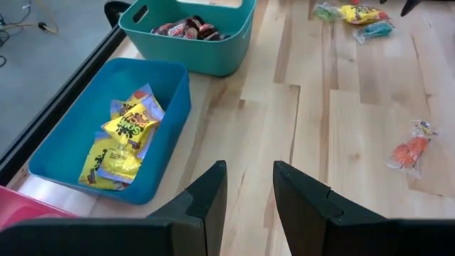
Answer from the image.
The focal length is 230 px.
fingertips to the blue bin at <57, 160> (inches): 10
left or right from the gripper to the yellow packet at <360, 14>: right
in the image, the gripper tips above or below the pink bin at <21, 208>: above
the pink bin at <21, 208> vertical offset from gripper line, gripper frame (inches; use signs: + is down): 5
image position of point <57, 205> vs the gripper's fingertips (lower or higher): lower
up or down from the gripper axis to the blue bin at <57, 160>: down
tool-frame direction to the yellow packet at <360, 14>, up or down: up
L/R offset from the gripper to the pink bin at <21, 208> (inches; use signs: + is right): -10
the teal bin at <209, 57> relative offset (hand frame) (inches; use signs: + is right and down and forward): (-2, -2, 10)
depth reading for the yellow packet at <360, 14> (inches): 16
